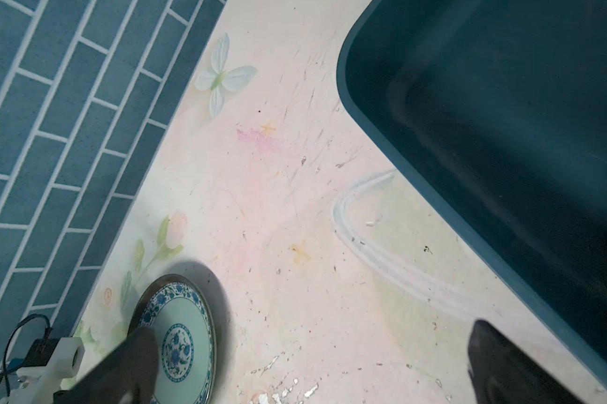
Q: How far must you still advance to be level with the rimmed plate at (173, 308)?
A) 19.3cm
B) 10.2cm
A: A
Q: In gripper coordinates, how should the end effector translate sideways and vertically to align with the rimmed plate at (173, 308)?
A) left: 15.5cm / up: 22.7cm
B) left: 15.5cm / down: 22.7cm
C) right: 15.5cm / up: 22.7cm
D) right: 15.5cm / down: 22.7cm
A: B
